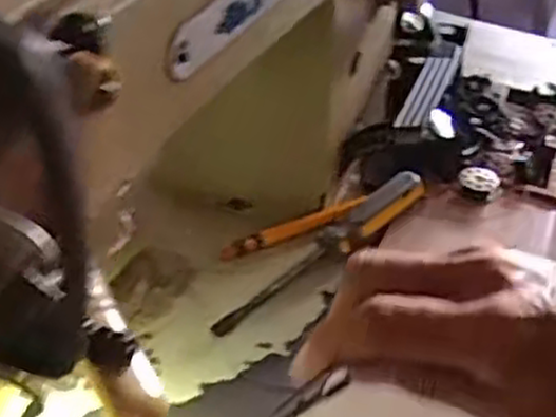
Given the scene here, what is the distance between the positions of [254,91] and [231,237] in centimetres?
8.6

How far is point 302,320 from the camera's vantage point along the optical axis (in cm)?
43.9

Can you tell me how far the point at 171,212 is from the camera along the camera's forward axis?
19.78 inches

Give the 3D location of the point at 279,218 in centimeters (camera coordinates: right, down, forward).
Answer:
(0.1, 0.6, 51.2)

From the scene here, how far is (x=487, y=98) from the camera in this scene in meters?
0.617

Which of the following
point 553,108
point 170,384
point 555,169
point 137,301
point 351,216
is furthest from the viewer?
point 553,108

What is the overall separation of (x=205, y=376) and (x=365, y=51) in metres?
0.212

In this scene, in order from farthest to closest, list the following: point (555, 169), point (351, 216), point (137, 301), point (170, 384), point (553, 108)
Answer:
1. point (553, 108)
2. point (555, 169)
3. point (351, 216)
4. point (137, 301)
5. point (170, 384)

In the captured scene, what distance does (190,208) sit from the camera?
0.512 meters

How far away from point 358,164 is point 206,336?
0.541ft

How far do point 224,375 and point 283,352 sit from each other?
0.032 m

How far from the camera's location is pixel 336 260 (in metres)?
0.469

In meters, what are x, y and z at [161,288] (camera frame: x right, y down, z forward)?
(-0.061, 0.043, 0.458)

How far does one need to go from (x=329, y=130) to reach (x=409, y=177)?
59 millimetres

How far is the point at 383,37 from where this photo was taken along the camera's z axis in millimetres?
507

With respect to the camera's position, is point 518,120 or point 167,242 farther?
point 518,120

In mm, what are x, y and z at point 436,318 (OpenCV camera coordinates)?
(55, 39, 288)

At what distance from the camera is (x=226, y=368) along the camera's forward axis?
0.414m

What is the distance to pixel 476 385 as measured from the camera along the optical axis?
30.0 cm

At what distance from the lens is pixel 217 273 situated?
470 mm

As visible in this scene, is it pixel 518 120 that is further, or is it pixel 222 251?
pixel 518 120

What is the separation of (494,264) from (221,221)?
0.757 ft

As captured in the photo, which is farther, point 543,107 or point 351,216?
point 543,107
